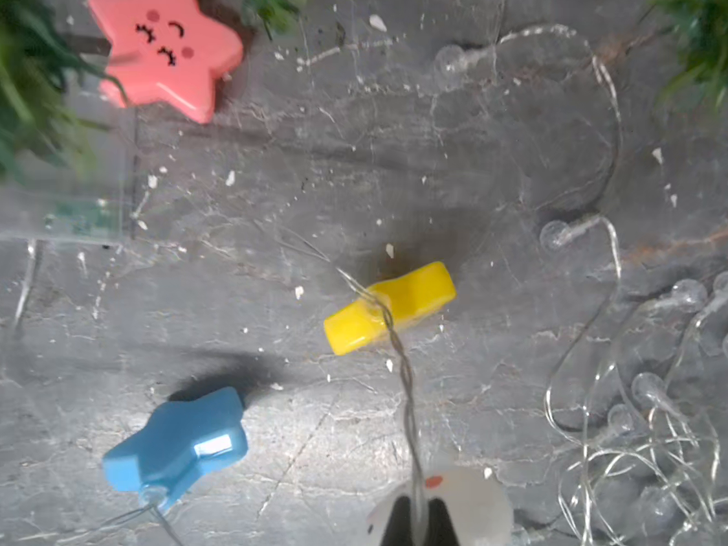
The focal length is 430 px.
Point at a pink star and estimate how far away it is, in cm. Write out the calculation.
Position in the image: (175, 50)
Edge pixels: (109, 59), (240, 38)
Span in pixels = √((240 - 109)² + (59 - 38)²) = 133 px
Real span ≈ 5.5 cm
Depth = focal length · real span / span in pixels = 430 · 5.5 / 133 = 17.8 cm
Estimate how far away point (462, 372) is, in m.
0.23
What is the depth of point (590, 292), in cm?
23.8
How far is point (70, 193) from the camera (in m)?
0.21
